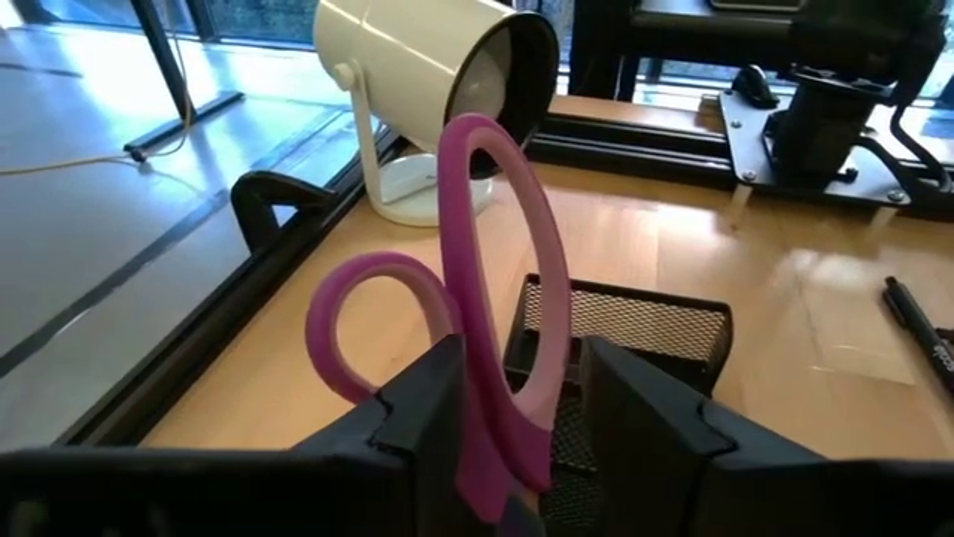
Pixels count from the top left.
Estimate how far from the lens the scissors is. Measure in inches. 4.6
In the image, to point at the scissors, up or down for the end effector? down
